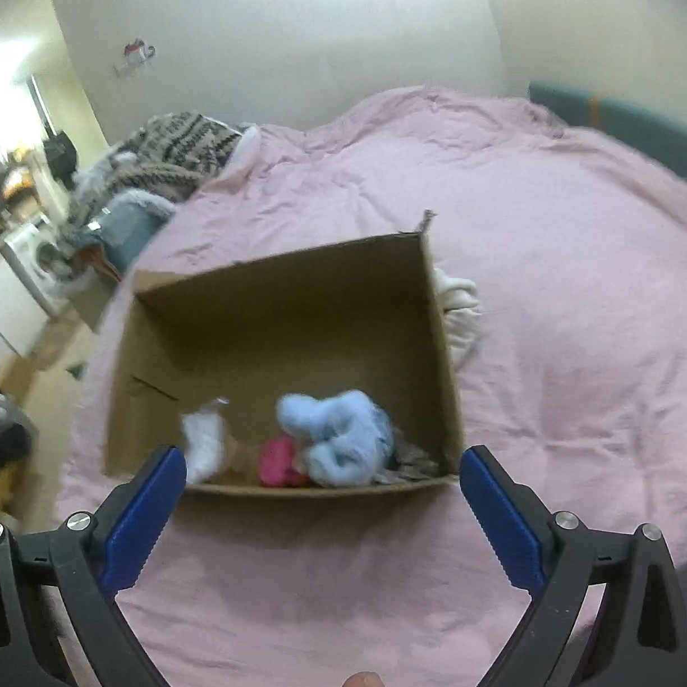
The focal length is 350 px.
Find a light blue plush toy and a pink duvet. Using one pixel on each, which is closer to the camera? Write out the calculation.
Light blue plush toy: at (348, 430), depth ≈ 21.2 cm
Pink duvet: at (619, 380), depth ≈ 24.8 cm
Depths: 21.2 < 24.8
Answer: light blue plush toy
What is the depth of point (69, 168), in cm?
218.7
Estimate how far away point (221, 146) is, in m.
0.904
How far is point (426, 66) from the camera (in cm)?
121.4
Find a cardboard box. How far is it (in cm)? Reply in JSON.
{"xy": [323, 321], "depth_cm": 35.8}
